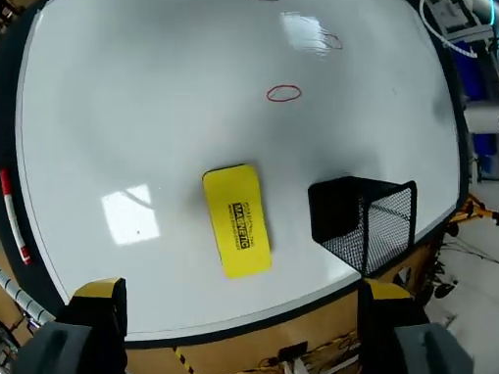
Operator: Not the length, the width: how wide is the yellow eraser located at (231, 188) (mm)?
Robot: The yellow eraser located at (231, 188) measures 47mm across.
